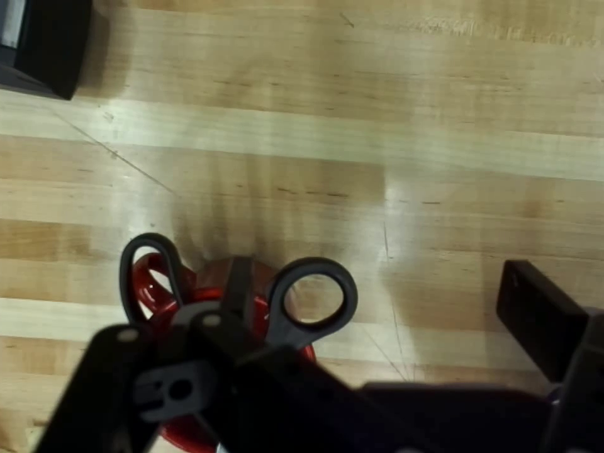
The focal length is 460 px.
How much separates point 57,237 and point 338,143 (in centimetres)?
18.7

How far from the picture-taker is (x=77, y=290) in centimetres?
29.7

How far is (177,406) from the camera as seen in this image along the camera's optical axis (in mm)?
112

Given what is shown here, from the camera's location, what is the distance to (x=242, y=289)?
13.3 cm

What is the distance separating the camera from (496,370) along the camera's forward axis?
0.316 metres

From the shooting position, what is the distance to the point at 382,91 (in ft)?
0.917

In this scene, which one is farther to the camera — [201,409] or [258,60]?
[258,60]

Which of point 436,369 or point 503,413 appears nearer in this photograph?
point 503,413

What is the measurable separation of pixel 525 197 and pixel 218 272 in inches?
7.83

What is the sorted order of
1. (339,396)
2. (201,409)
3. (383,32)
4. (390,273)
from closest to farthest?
(339,396) → (201,409) → (383,32) → (390,273)

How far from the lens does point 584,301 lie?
1.015ft

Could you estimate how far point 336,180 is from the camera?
11.36 inches

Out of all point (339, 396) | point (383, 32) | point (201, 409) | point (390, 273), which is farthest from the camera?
point (390, 273)

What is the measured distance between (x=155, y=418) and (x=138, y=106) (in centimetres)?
21.4

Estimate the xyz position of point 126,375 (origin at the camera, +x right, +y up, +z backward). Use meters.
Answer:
(-0.035, -0.030, -0.093)

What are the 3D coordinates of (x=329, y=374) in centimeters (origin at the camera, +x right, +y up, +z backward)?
(0.5, -2.8, -8.7)

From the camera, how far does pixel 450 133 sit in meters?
0.286

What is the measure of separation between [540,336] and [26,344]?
306 millimetres

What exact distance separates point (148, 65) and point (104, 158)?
62mm

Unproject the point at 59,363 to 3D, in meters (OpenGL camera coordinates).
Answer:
(-0.162, -0.092, -0.306)

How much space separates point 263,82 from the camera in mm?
276

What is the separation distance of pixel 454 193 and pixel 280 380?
23.5cm
